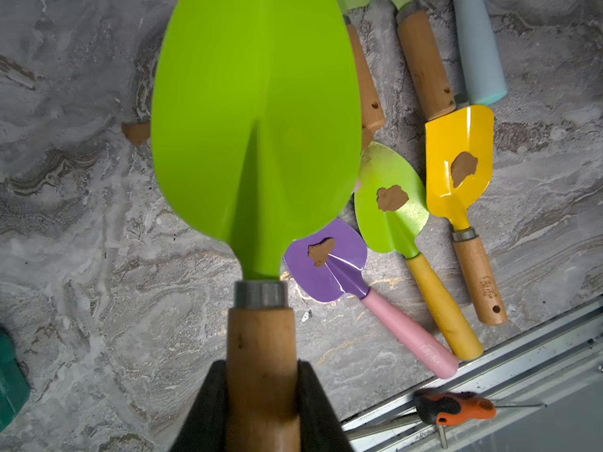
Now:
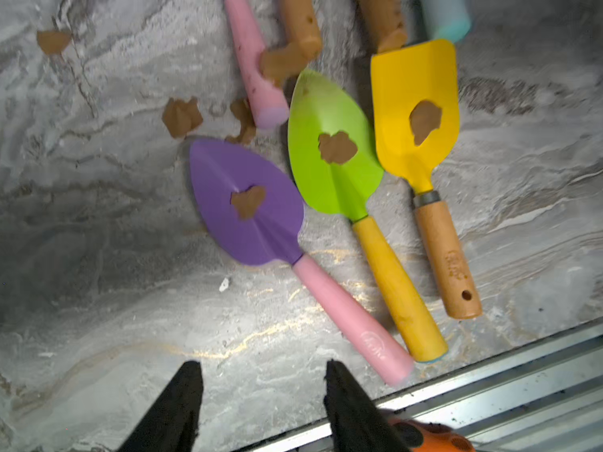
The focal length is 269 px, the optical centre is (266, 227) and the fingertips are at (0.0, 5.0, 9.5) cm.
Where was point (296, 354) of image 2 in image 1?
[363, 359]
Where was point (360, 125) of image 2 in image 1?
[410, 178]
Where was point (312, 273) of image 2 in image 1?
[379, 304]
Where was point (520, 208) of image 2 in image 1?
[533, 227]
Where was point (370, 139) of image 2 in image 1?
[419, 189]
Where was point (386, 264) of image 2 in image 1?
[436, 292]
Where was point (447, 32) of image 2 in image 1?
[487, 99]
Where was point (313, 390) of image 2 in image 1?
[377, 382]
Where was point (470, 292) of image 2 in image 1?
[499, 306]
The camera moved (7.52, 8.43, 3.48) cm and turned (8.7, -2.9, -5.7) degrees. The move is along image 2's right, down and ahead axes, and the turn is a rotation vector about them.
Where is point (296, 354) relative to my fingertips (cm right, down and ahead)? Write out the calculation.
Match in image 1: (363, 359)
Lens distortion: small
With the camera's turn undone = (363, 359) rotated by (-8.7, 2.9, 5.7) degrees = (372, 429)
Shift in x = 372 - 296 = 76 px
Pixels from centre = 372 - 266 = 106 px
Depth = (focal length · move right - pixels from centre · move ahead) / shift = (269 · 7.52 - 106 · 3.48) / 76 = (2022.88 - 368.88) / 76 = 1654 / 76 = 21.8 cm
Right of the camera ≈ 2.4 cm
Down from the camera ≈ 9.6 cm
From the fingertips = (right, down, depth) - fingertips = (2.4, 9.6, 21.8) - (0.0, 5.0, 9.5) = (2.4, 4.6, 12.3) cm
If I closed now, would that point be between the fingertips? no
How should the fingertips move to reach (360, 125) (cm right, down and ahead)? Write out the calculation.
Match in image 1: (410, 178)
Lens distortion: small
With the camera's turn undone = (410, 178) rotated by (-8.7, 2.9, 5.7) degrees = (428, 234)
Shift in y = 234 - 125 = 109 px
Pixels from centre = 234 - 227 = 7 px
Depth = (focal length · move down - pixels from centre · move ahead) / shift = (269 · 8.43 - 7 · 3.48) / 109 = (2267.67 - 24.36) / 109 = 2243.31 / 109 = 20.6 cm
Right of the camera ≈ 7.2 cm
Down from the camera ≈ -7.4 cm
From the fingertips = (right, down, depth) - fingertips = (7.2, -7.4, 20.6) - (0.0, 5.0, 9.5) = (7.2, -12.4, 11.1) cm
If I closed now, would that point be between the fingertips? no
